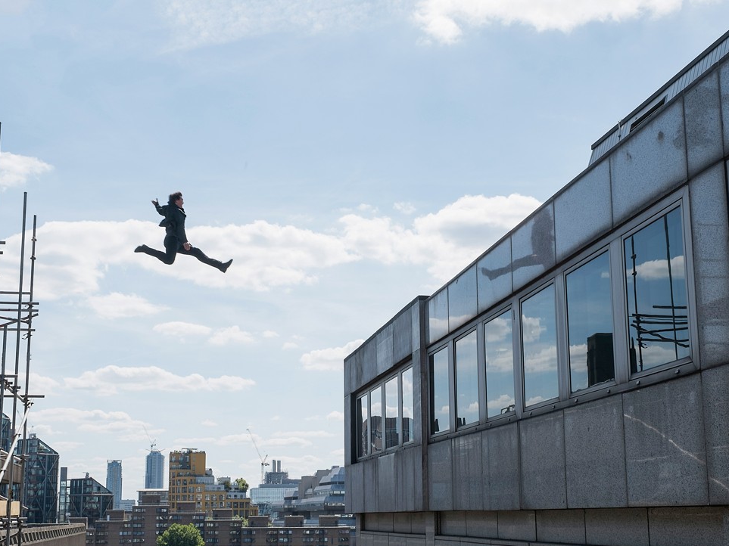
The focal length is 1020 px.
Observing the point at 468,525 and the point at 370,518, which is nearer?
the point at 468,525

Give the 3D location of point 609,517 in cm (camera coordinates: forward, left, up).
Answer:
(1148, -275, -275)

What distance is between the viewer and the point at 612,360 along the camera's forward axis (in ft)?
37.5

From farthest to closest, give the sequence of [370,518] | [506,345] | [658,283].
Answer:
[370,518] → [506,345] → [658,283]

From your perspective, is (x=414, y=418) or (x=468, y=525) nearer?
(x=468, y=525)

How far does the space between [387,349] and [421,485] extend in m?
4.47

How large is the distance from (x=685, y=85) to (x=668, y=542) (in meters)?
6.26

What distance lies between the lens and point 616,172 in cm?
1149

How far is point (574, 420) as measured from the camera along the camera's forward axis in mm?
12152

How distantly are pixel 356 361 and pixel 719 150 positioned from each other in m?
17.5

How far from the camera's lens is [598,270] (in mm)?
11994

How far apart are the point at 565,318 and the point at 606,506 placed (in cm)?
256

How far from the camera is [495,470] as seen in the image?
14.8m

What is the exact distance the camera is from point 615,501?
36.1 ft

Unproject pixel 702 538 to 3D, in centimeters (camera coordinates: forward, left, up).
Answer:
(956, -316, -248)

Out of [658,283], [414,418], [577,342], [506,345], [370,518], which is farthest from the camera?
[370,518]

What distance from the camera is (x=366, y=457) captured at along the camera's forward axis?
24.2 meters

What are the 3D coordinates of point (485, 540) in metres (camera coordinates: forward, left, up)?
(15.42, -1.83, -4.04)

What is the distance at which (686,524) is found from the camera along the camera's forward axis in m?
9.86

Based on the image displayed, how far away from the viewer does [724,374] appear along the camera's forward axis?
8939 millimetres

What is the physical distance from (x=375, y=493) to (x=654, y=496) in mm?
13389

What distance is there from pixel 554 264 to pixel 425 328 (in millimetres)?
6781

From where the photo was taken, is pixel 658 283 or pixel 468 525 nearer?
pixel 658 283
